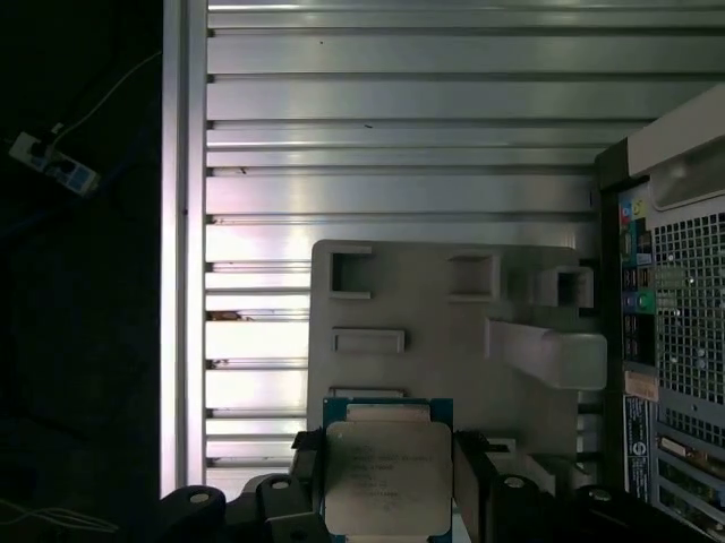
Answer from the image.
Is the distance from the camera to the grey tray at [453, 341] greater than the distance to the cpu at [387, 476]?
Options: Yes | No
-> Yes
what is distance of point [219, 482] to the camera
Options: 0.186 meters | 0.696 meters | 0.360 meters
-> 0.360 meters
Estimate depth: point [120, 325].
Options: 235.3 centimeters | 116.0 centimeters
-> 116.0 centimeters
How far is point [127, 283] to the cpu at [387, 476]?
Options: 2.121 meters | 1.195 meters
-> 1.195 meters
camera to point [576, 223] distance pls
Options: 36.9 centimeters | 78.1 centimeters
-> 36.9 centimeters
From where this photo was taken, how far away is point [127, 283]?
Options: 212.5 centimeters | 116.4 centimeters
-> 116.4 centimeters
